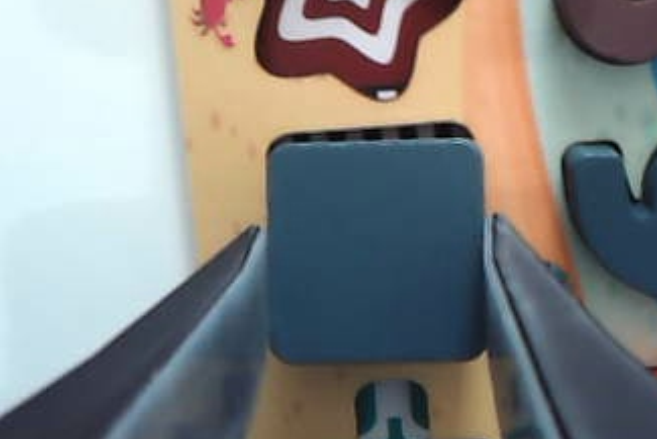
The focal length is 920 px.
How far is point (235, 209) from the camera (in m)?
0.150
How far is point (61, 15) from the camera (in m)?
0.145
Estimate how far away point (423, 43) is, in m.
0.147
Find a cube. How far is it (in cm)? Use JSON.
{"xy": [374, 249], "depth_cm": 13.1}
